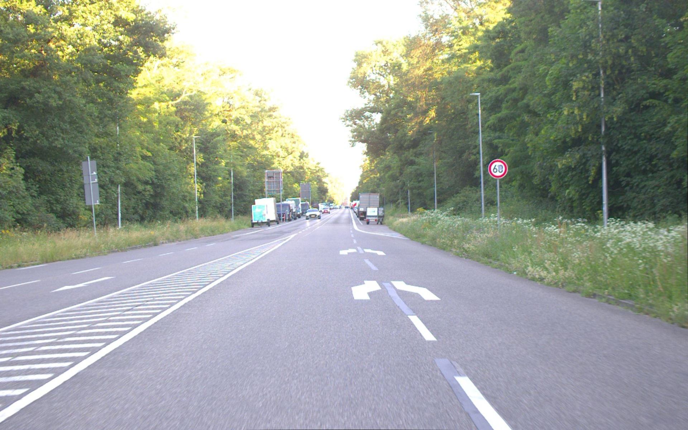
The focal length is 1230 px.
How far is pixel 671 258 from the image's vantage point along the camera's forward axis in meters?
17.9

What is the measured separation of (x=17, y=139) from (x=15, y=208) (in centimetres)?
693

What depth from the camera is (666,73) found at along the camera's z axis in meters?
41.2

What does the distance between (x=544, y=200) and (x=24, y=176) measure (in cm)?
2625

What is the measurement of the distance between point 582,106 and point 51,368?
31658mm

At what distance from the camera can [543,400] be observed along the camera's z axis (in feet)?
33.4

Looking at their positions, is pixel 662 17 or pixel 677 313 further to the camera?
pixel 662 17

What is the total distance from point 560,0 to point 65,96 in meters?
23.8

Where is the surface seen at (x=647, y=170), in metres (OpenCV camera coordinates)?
(10.43, -1.35, 41.88)

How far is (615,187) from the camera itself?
42.4 meters

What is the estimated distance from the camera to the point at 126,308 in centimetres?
1972

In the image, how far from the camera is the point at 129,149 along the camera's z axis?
75218 mm

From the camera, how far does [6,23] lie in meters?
58.9

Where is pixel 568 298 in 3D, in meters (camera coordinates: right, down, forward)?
(3.99, 1.54, 21.64)

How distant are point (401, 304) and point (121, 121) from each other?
45263mm

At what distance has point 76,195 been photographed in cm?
6453

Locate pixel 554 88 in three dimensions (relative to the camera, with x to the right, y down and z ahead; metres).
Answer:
(8.68, -4.97, 50.18)

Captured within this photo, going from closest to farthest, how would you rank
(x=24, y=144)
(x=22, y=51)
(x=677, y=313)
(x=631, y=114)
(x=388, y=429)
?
(x=388, y=429) < (x=677, y=313) < (x=631, y=114) < (x=22, y=51) < (x=24, y=144)

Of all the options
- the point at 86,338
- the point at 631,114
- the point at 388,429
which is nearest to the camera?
the point at 388,429

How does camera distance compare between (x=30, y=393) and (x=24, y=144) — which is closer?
(x=30, y=393)

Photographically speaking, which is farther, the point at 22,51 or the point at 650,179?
the point at 22,51

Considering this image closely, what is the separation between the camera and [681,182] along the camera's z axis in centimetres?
4020

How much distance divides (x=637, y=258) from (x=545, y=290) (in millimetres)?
3974
